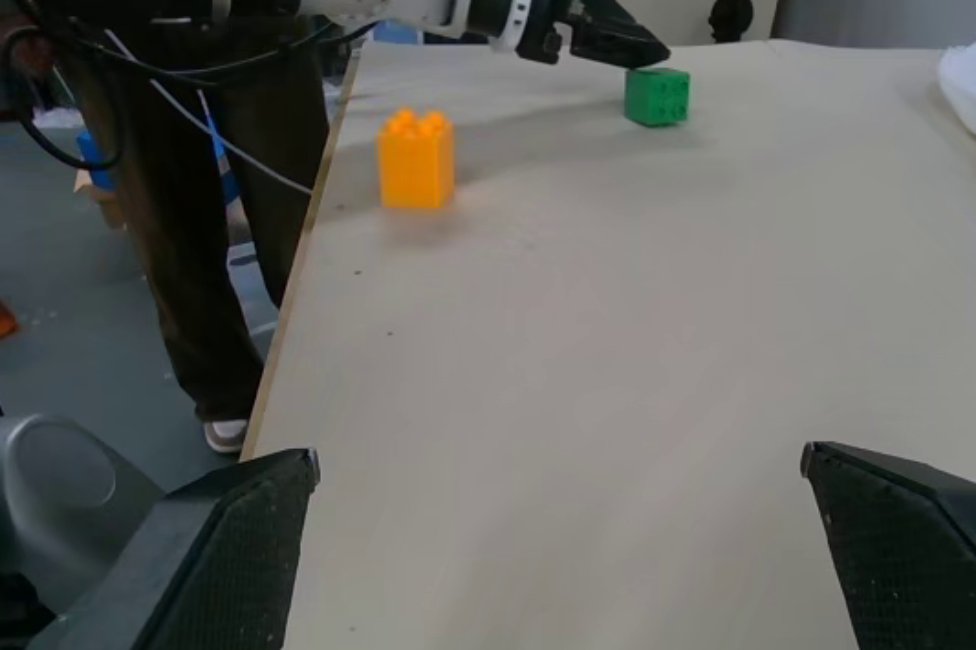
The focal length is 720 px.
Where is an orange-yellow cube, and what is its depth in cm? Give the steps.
Pixel: (418, 178)
Edges: (415, 114), (415, 207)
Size in pixels = 207 − 114 = 93 px
True size ≈ 4.7 cm
Distance from the camera = focal length × true size ÷ size in pixels = 720 × 4.7 ÷ 93 = 36.4 cm
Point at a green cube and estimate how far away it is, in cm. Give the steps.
Pixel: (658, 92)
Edges: (627, 97), (689, 97)
Size in pixels = 689 − 627 = 62 px
True size ≈ 4.2 cm
Distance from the camera = focal length × true size ÷ size in pixels = 720 × 4.2 ÷ 62 = 48.8 cm
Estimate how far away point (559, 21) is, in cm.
44.6
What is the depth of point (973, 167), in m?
0.453
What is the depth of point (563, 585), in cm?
18.9
